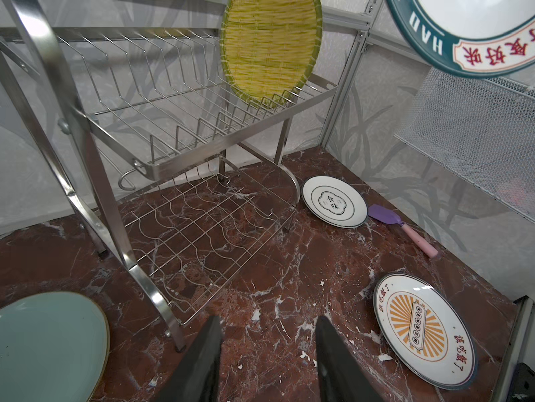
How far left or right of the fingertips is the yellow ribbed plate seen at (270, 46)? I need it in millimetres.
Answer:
Right 3 mm.
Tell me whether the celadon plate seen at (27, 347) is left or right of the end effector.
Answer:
Left.
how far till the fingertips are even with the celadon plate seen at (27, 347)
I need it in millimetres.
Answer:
137 mm.
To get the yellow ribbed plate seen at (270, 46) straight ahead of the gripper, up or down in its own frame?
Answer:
Up.
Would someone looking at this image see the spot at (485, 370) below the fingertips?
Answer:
Yes.
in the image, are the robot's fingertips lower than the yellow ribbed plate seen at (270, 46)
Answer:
Yes.
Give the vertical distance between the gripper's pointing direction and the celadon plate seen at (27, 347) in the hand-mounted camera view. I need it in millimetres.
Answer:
Down 224 mm.
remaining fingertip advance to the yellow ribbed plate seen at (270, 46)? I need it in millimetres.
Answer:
352 mm.
